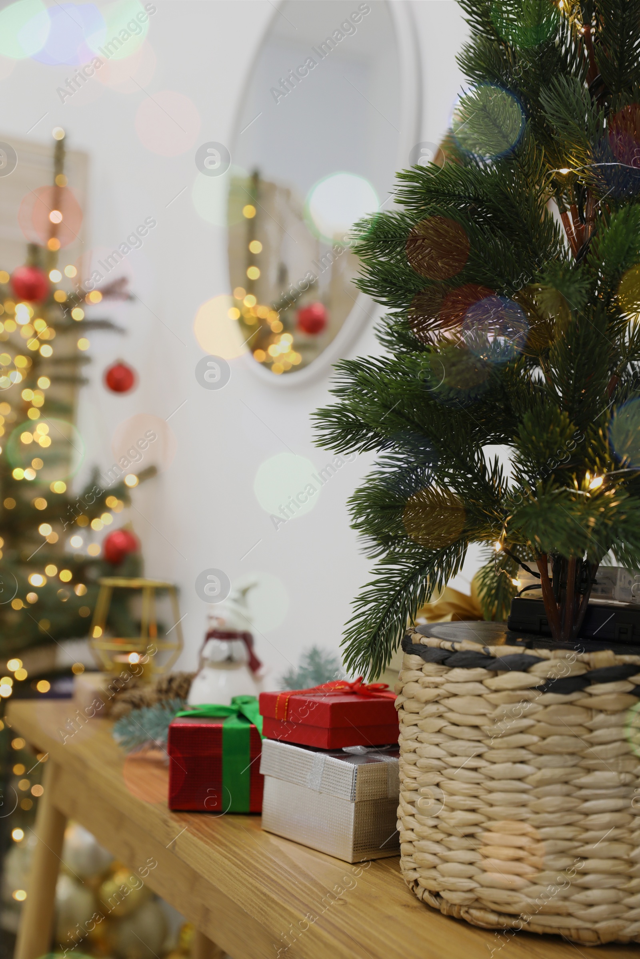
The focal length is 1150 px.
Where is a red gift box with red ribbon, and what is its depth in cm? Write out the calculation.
Location: (332, 715)
Endpoints: (262, 715), (396, 715)
Size in the image = 396 - 262 = 134 px
Real size ~ 10.7 cm
Depth = focal length * real size / size in the image = 1150 * 10.7 / 134 = 91.8 cm
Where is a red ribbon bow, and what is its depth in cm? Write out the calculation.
Location: (334, 691)
Endpoints: (275, 701), (388, 685)
Size in the image = sqrt((388 - 275)**2 + (701 - 685)**2) = 114 px
Real size ~ 9.4 cm
Depth = focal length * real size / size in the image = 1150 * 9.4 / 114 = 94.8 cm
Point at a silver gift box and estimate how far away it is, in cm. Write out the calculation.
Location: (332, 799)
Endpoints: (260, 771), (395, 821)
Size in the image = sqrt((395 - 260)**2 + (821 - 771)**2) = 144 px
Real size ~ 11.1 cm
Depth = focal length * real size / size in the image = 1150 * 11.1 / 144 = 88.6 cm
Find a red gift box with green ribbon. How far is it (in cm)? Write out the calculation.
Location: (216, 758)
Endpoints: (205, 811), (234, 696)
Size in the image = sqrt((234 - 205)**2 + (811 - 696)**2) = 119 px
Real size ~ 10.4 cm
Depth = focal length * real size / size in the image = 1150 * 10.4 / 119 = 100.5 cm
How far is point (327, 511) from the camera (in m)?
1.39
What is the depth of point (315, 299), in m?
1.41
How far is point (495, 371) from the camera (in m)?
0.78
